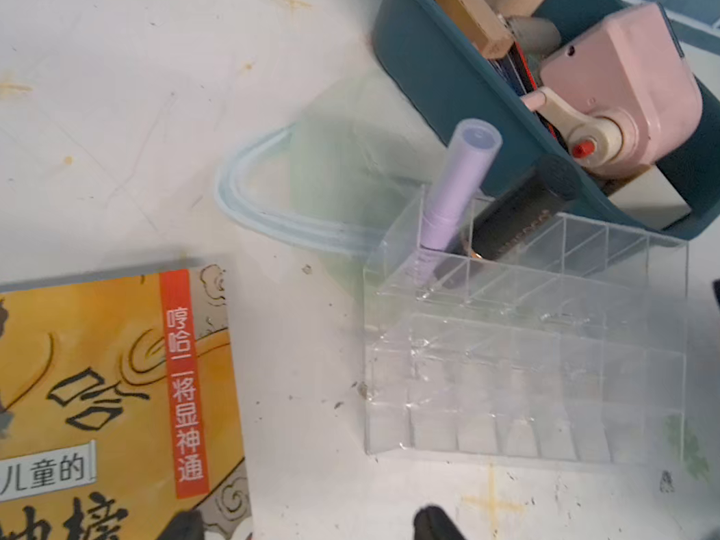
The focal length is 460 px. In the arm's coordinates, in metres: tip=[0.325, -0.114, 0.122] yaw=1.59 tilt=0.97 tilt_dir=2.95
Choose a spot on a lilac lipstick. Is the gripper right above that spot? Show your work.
Lilac lipstick: at (454, 192)
Spot straight below the gripper: (236, 512)
Offset right in the picture: about 0.072 m
Offset up in the picture: about 0.108 m
Picture right, in the arm's axes = (cos(yaw), sin(yaw)) = (cos(1.59), sin(1.59)) = (-0.019, 1.000)
Picture up, in the arm's axes = (-sin(yaw), cos(yaw)) = (-1.000, -0.019)
Move = offset right * picture right + offset up * picture up = 0.072 * (-0.019, 1.000) + 0.108 * (-1.000, -0.019) = (-0.109, 0.070) m
Goal = tip + move = (0.325, -0.114) + (-0.109, 0.070) = (0.216, -0.044) m
Distance to move = sqrt((-0.109)^2 + 0.070^2) = 0.130 m
Lined up (within 0.02 m)? 0.130 >= 0.02, so no
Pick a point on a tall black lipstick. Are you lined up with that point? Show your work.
Tall black lipstick: at (518, 221)
Spot straight below the gripper: (236, 512)
Offset right in the picture: about 0.108 m
Offset up in the picture: about 0.106 m
Picture right, in the arm's axes = (cos(yaw), sin(yaw)) = (cos(1.59), sin(1.59)) = (-0.019, 1.000)
Picture up, in the arm's axes = (-sin(yaw), cos(yaw)) = (-1.000, -0.019)
Move = offset right * picture right + offset up * picture up = 0.108 * (-0.019, 1.000) + 0.106 * (-1.000, -0.019) = (-0.108, 0.106) m
Goal = tip + move = (0.325, -0.114) + (-0.108, 0.106) = (0.217, -0.008) m
Distance to move = sqrt((-0.108)^2 + 0.106^2) = 0.151 m
Lined up (within 0.02 m)? 0.151 >= 0.02, so no
